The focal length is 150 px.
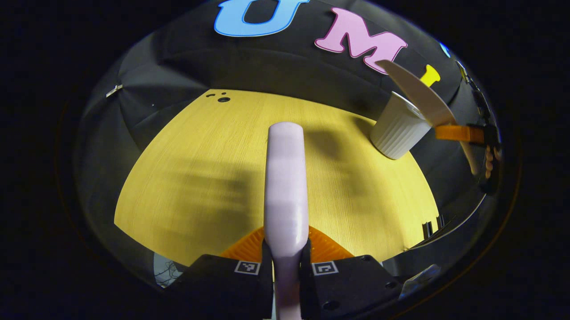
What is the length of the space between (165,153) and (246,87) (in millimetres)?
467

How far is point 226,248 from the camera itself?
188 mm

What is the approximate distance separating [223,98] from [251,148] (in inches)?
14.04

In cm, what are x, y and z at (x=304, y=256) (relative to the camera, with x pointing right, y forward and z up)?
(1.4, 8.1, -7.7)

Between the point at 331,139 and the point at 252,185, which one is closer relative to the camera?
the point at 252,185

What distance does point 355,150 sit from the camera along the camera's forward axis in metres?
0.422

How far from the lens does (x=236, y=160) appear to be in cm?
31.3

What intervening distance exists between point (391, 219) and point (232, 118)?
580mm

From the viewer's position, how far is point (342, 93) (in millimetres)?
524

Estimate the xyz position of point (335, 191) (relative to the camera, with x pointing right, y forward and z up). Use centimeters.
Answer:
(11.6, 30.8, -7.7)

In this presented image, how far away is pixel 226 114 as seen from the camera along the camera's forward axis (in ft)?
1.401

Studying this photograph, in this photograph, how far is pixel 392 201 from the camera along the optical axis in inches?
12.41

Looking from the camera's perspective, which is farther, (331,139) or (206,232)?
(331,139)

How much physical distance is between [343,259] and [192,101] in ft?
2.564

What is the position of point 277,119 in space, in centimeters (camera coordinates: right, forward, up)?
(-2.3, 44.7, 15.9)

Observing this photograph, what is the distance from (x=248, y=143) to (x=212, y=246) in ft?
0.921

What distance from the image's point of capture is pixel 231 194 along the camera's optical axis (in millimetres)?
258

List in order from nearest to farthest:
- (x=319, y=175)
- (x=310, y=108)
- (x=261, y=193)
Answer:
1. (x=261, y=193)
2. (x=319, y=175)
3. (x=310, y=108)

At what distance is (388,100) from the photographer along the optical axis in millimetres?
492

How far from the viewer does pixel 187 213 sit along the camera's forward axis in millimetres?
209

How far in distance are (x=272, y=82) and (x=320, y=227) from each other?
0.606 meters

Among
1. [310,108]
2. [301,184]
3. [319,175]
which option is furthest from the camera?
[310,108]
